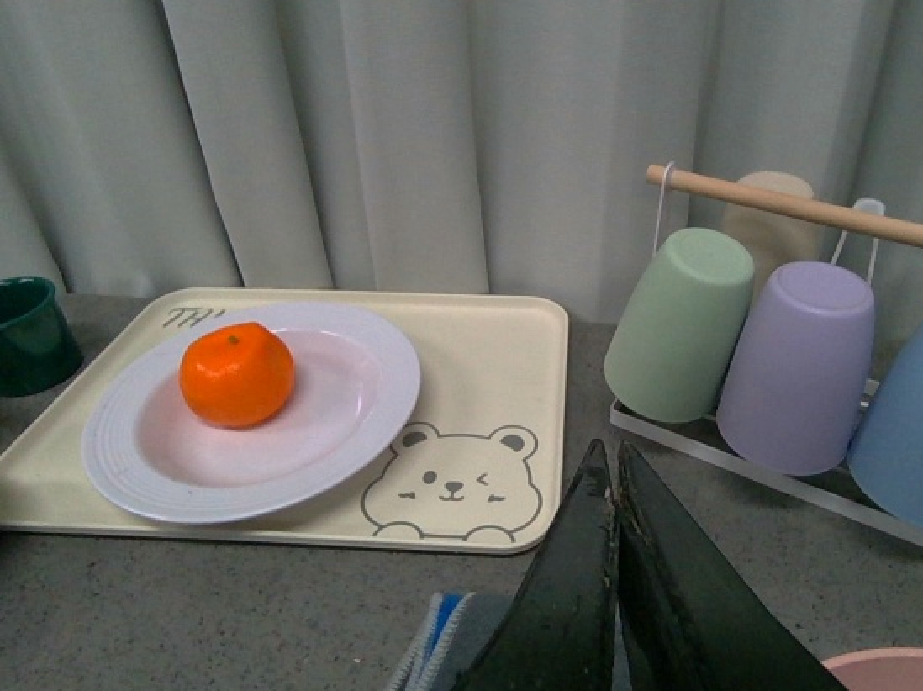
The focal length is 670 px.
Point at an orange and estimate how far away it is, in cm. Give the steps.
Location: (237, 370)
Edge pixels: (215, 332), (260, 421)
Apparent span = √((260 − 215)² + (421 − 332)²) = 100 px
Real span ≈ 7.0 cm
Distance from the camera = focal length × real span ÷ apparent span = 670 × 7.0 ÷ 100 = 46.9 cm
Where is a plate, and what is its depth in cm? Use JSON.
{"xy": [155, 459], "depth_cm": 43.0}
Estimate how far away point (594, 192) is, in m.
0.538
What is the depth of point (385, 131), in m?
0.515
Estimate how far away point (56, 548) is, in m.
0.404
